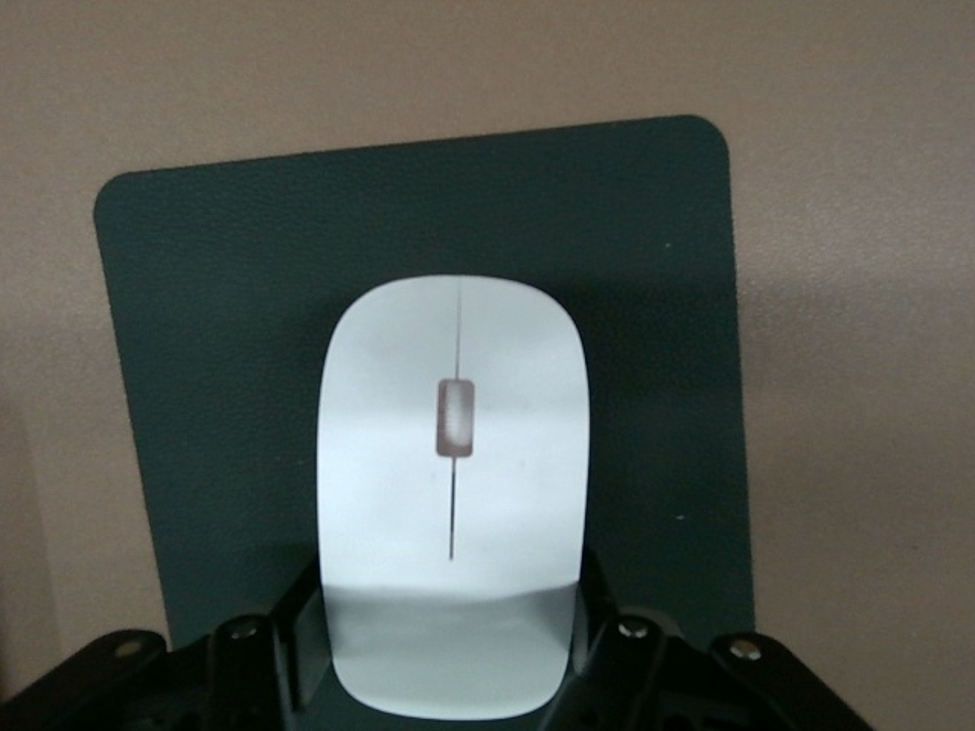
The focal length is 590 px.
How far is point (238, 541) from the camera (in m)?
0.159
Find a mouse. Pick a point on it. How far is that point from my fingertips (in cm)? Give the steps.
Where the fingertips would meet: at (455, 595), depth ≈ 16.4 cm
Mouse: at (454, 399), depth ≈ 13.3 cm
Ahead = object depth - fingertip depth = 13.3 - 16.4 = -3.1 cm
Right of the fingertips ≈ 0.2 cm
Down from the fingertips ≈ -5.6 cm
Total distance = √(ahead² + right² + down²) = √((-3.1)² + 0.2² + (-5.6)²) = 6.4 cm
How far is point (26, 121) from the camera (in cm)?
14.6
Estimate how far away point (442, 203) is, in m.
0.152
